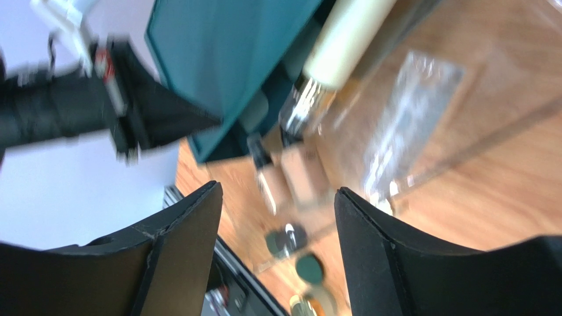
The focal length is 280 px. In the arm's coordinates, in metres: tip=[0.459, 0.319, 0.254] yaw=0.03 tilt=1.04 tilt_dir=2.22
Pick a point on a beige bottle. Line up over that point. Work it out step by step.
Beige bottle: pixel (270, 178)
Going straight down, the gripper lands at: (425, 155)
Gap right in the picture ≈ -0.131 m
Gap up in the picture ≈ -0.026 m
Picture right, in the arm's axes = (cos(yaw), sin(yaw)) = (cos(0.03), sin(0.03)) = (1.000, 0.030)
Picture up, in the arm's axes = (-sin(yaw), cos(yaw)) = (-0.030, 1.000)
Move = gap right * picture right + gap up * picture up = -0.131 * (1.000, 0.030) + (-0.026) * (-0.030, 1.000) = (-0.130, -0.030) m
Target = tip + move = (0.459, 0.319) + (-0.130, -0.030) = (0.329, 0.289) m
Distance to move = sqrt((-0.130)^2 + (-0.030)^2) = 0.133 m
Lined up before the move (within 0.02 m)? 0.133 >= 0.02, so no
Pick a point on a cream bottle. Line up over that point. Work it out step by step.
Cream bottle: pixel (358, 16)
Going straight down, the gripper lands at: (425, 155)
Gap right in the picture ≈ -0.017 m
Gap up in the picture ≈ 0.122 m
Picture right, in the arm's axes = (cos(yaw), sin(yaw)) = (cos(0.03), sin(0.03)) = (1.000, 0.030)
Picture up, in the arm's axes = (-sin(yaw), cos(yaw)) = (-0.030, 1.000)
Move = gap right * picture right + gap up * picture up = -0.017 * (1.000, 0.030) + 0.122 * (-0.030, 1.000) = (-0.021, 0.121) m
Target = tip + move = (0.459, 0.319) + (-0.021, 0.121) = (0.438, 0.440) m
Distance to move = sqrt((-0.021)^2 + 0.121^2) = 0.123 m
Lined up before the move (within 0.02 m)? 0.123 >= 0.02, so no
